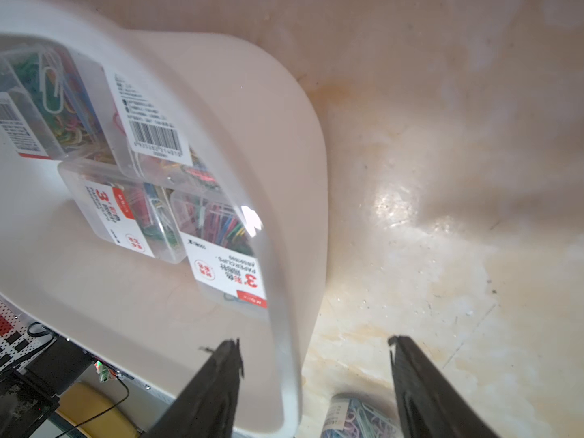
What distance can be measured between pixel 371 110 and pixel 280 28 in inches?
1.68

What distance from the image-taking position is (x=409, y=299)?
13.5cm

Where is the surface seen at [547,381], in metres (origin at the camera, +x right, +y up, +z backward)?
(0.123, -0.073, -0.124)

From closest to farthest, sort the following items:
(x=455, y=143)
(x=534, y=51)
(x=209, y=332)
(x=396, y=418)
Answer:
(x=534, y=51) → (x=455, y=143) → (x=209, y=332) → (x=396, y=418)

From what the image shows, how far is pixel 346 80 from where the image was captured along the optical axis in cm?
9.5

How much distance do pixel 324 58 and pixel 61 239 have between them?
0.782ft

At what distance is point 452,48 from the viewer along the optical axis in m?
0.076

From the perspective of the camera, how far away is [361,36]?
8.6 centimetres

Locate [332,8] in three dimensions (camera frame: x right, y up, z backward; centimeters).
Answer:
(1.4, 6.4, -8.5)

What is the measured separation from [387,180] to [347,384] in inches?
6.24

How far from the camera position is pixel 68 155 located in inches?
6.50

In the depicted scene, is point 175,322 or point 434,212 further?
point 175,322

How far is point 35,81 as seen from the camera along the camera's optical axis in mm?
136

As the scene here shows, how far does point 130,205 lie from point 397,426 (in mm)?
225

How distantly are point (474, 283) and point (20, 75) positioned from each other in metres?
0.224

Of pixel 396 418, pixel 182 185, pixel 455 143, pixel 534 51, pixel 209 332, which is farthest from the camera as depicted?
pixel 396 418

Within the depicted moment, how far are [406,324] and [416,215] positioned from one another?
66mm

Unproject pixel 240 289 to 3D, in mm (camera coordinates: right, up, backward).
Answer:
(-27, -36, -154)

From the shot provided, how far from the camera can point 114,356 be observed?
16.4cm

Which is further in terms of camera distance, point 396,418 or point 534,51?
point 396,418

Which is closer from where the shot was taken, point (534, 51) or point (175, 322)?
point (534, 51)

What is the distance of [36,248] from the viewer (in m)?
0.214

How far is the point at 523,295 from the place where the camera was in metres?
0.107
